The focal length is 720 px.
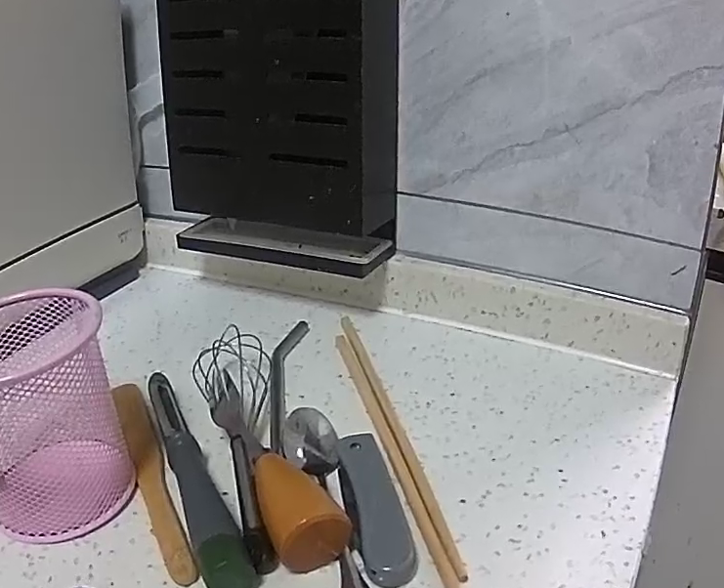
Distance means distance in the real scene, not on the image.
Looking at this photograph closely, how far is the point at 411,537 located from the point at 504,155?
0.27m

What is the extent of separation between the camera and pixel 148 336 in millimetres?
511

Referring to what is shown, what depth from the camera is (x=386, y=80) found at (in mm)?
468

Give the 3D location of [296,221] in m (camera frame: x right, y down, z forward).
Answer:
(-0.044, -0.051, 0.502)

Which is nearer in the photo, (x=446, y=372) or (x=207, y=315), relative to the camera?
(x=446, y=372)

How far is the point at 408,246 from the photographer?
0.53 m

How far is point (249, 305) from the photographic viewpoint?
21.84 inches

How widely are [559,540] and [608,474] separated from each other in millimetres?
63

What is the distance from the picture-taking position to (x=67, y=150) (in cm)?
51.7

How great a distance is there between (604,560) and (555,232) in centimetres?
23.5

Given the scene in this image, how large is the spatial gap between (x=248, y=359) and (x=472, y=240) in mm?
174

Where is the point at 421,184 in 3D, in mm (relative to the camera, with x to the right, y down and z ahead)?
(41, -77, 508)

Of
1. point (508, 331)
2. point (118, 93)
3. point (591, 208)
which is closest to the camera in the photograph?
point (591, 208)

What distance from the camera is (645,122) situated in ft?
1.39

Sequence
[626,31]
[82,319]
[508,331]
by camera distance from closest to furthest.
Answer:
[82,319] → [626,31] → [508,331]

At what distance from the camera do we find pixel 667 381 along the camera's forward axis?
17.91 inches

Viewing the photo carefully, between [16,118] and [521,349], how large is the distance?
15.19 inches

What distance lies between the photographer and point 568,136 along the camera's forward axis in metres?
0.45

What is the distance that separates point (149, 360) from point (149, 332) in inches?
1.78

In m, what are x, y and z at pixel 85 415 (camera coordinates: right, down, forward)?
(-0.124, 0.052, 0.308)

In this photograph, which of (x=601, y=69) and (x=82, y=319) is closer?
(x=82, y=319)

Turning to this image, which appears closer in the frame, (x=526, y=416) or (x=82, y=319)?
(x=82, y=319)

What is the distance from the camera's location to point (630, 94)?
421mm
